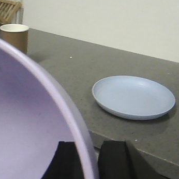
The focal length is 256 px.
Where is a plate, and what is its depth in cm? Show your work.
Location: (134, 97)
Endpoints: (91, 92), (175, 104)
Apparent size = sqrt((175 - 91)^2 + (104 - 92)^2) = 85 px
Physical size: about 21.9 cm
Depth = focal length * physical size / apparent size = 256 * 21.9 / 85 = 66.0 cm
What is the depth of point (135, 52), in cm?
111.2
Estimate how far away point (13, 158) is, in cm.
15.6
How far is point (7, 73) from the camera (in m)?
0.132
